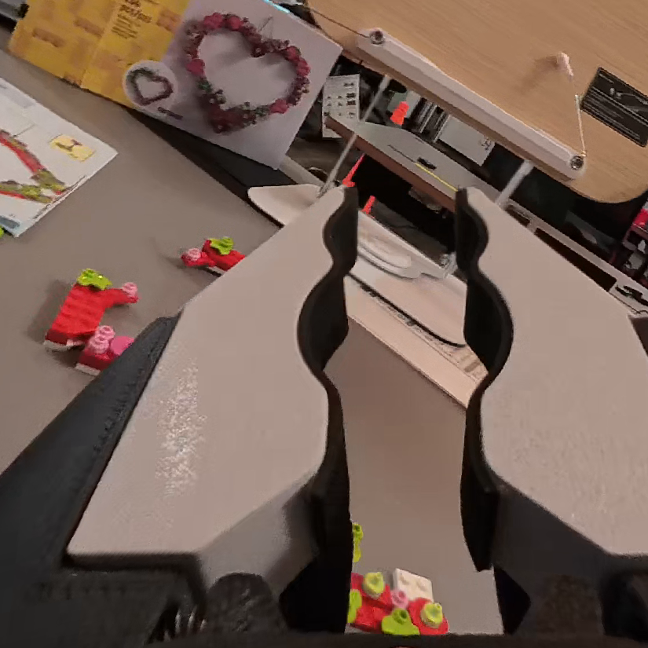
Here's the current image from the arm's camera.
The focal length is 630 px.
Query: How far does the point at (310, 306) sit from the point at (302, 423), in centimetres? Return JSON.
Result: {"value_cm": 2.4}
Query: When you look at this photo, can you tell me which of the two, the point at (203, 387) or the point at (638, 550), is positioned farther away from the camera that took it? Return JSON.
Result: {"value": "point at (203, 387)"}
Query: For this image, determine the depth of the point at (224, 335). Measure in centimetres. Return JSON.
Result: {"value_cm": 9.6}
